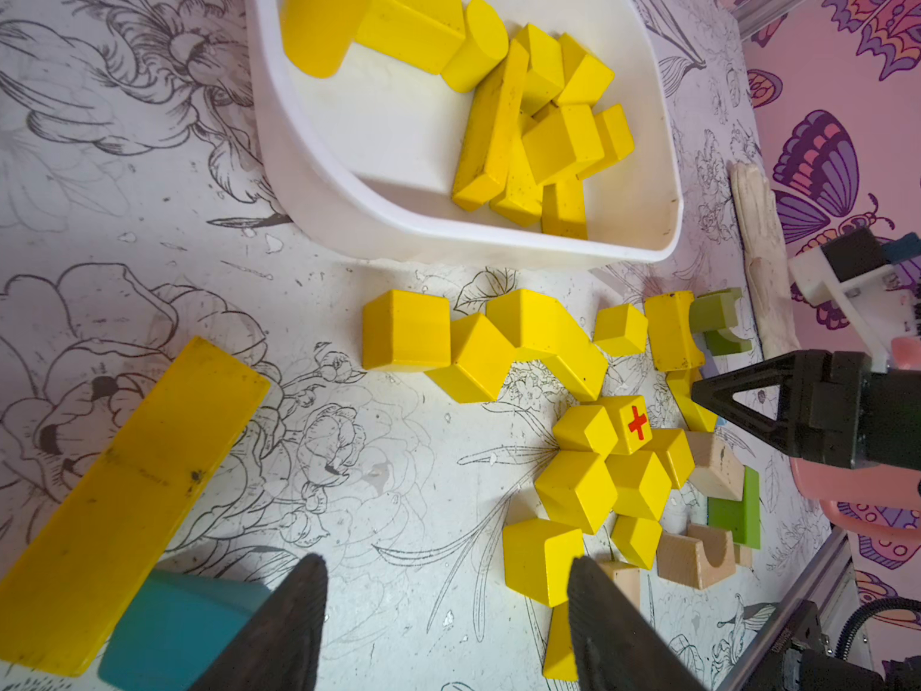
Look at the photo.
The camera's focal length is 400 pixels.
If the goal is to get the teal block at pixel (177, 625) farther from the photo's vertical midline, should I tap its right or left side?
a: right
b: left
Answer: a
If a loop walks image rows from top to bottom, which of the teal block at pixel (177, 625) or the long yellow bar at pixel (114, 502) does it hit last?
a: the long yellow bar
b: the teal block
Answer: b
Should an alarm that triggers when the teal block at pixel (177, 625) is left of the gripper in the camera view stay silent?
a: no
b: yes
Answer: a
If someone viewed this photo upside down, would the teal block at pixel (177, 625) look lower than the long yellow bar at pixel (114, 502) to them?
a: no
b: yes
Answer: a
